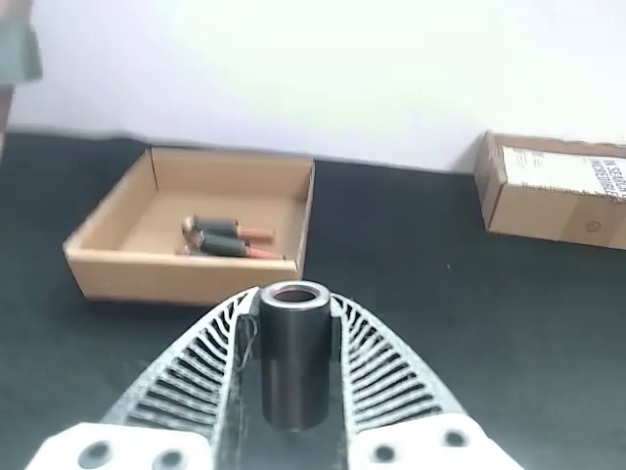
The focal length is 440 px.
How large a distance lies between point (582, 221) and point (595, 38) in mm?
161

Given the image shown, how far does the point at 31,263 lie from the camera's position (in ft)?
1.185

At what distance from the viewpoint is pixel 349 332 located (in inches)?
4.44

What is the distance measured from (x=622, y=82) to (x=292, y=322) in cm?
43.2

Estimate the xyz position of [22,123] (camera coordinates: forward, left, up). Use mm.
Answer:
(546, 350, 128)

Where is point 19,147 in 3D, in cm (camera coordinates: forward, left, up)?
(53.3, 34.6, 9.7)

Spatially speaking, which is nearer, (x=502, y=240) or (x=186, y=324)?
(x=186, y=324)

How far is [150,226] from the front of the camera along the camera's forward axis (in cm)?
38.4

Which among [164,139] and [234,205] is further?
[164,139]

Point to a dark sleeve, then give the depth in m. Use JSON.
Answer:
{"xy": [294, 353], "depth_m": 0.119}

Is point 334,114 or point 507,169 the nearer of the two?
point 507,169

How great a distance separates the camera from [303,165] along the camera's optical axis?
1.343ft

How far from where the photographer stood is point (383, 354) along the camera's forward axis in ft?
0.336

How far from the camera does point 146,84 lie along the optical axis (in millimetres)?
487

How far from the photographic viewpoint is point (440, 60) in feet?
1.379

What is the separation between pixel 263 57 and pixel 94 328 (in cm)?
29.7

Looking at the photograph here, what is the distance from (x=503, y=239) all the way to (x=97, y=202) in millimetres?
380

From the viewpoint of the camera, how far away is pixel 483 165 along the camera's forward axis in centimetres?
43.3
